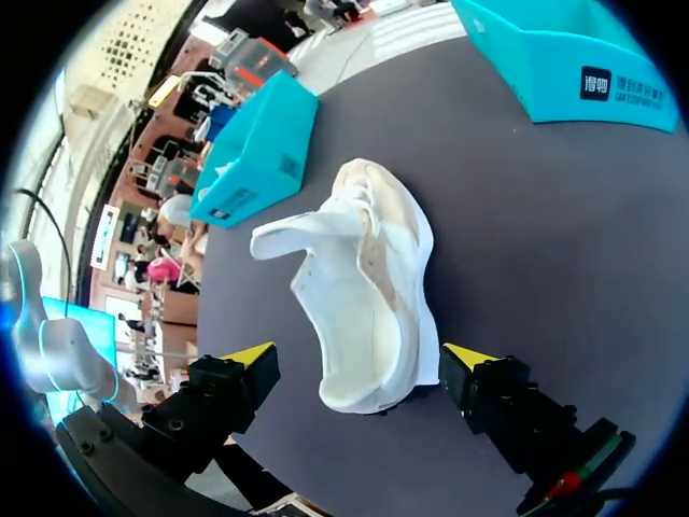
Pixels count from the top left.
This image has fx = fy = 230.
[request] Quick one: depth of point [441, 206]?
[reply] 24.9 centimeters
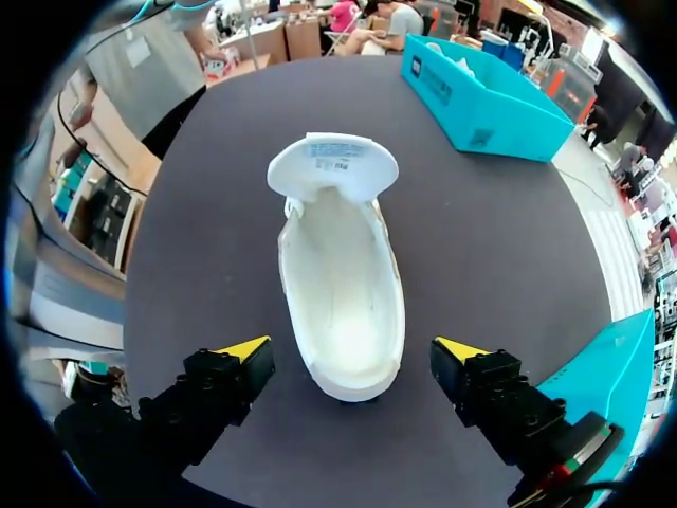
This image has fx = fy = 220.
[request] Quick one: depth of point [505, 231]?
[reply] 28.1 centimeters
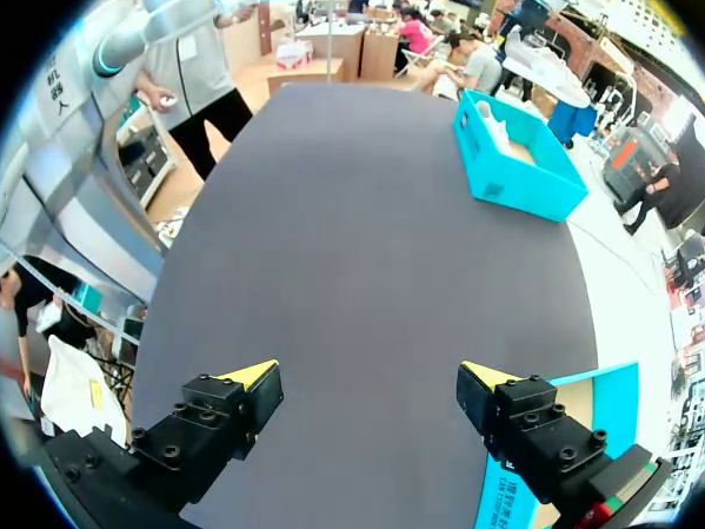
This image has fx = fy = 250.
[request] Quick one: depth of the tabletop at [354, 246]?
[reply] 43.8 centimeters
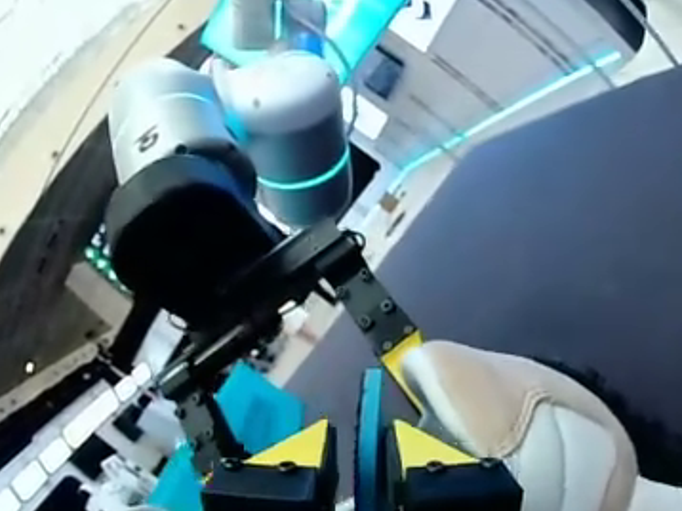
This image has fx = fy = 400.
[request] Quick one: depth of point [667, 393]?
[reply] 13.2 centimeters
